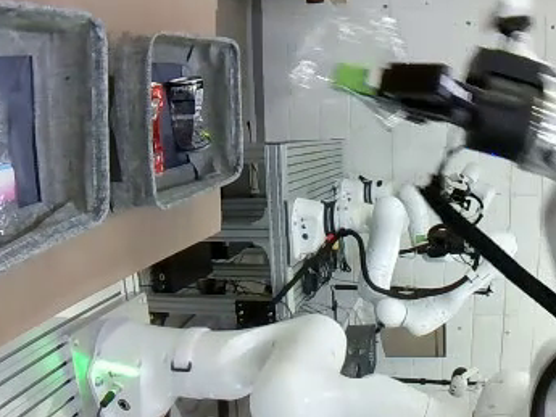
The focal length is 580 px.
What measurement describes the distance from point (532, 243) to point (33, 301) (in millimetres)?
3341

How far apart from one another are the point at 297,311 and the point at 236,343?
127.5 cm

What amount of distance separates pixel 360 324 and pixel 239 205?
792 mm

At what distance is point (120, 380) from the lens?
35.03 inches

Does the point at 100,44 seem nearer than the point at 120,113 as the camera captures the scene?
Yes

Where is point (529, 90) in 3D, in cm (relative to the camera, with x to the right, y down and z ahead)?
(20.8, -10.4, 45.6)

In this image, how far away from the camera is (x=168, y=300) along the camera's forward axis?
2.182 metres

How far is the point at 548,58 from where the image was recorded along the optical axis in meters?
3.198

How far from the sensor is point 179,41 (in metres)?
0.810

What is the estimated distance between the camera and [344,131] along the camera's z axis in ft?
12.059

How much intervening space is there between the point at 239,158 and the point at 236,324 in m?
1.284

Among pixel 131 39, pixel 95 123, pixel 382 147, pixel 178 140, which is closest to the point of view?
pixel 95 123

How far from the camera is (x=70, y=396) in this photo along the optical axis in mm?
856

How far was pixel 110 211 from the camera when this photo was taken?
73.8 centimetres

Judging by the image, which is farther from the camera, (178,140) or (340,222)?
(340,222)

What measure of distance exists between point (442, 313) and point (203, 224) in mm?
1071

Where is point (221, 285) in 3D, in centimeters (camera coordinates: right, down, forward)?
(-25.4, 33.9, 257.6)

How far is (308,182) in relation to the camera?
90.81 inches

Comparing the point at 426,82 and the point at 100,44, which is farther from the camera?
the point at 100,44

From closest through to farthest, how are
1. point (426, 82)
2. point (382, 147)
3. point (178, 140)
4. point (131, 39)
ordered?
point (426, 82)
point (131, 39)
point (178, 140)
point (382, 147)

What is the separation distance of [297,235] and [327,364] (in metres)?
1.209

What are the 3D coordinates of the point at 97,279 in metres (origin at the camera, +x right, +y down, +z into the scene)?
(-0.230, 0.084, 0.714)

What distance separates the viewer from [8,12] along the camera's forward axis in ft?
1.494
